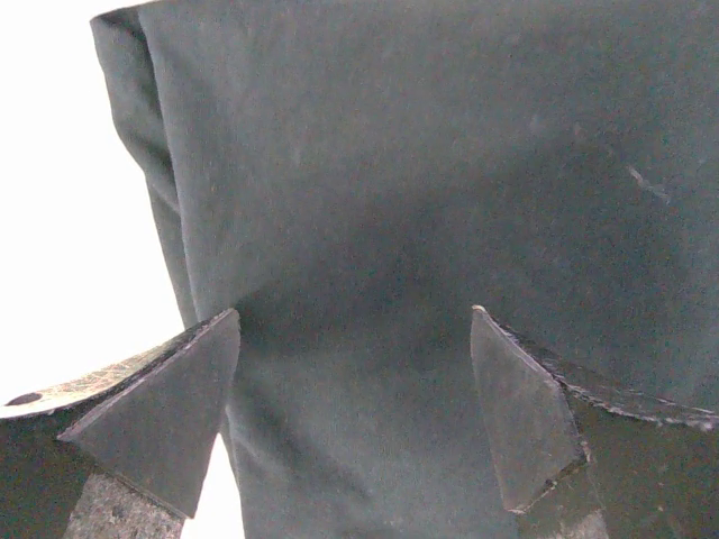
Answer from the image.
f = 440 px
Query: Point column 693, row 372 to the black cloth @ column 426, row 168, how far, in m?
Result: approximately 0.13 m
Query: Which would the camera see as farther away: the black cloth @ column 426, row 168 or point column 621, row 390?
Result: the black cloth @ column 426, row 168
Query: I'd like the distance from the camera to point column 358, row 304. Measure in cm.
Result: approximately 16 cm
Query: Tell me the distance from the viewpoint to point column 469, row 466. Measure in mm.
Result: approximately 173 mm
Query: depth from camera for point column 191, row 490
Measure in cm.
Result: approximately 11 cm
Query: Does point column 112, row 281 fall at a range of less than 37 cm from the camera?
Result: yep
